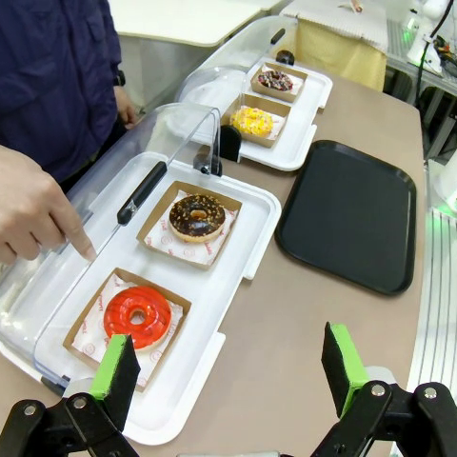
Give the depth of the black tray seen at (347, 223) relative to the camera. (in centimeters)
61.4

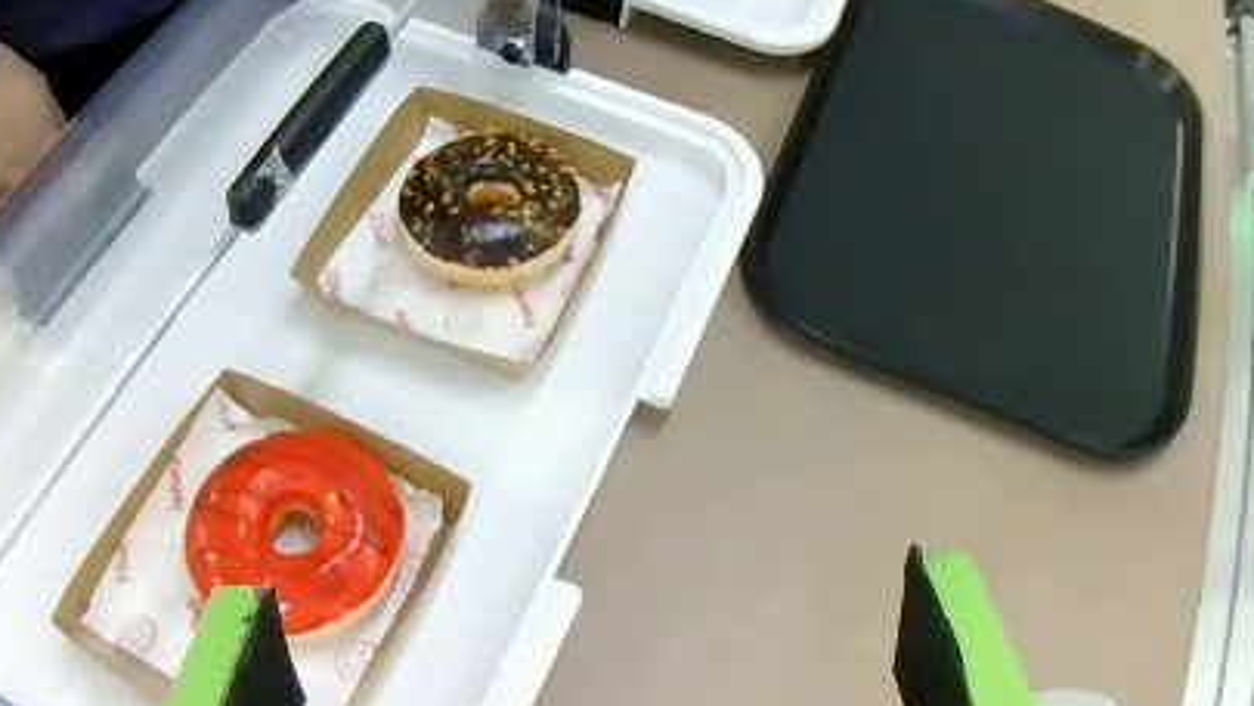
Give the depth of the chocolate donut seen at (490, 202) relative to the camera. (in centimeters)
57.5

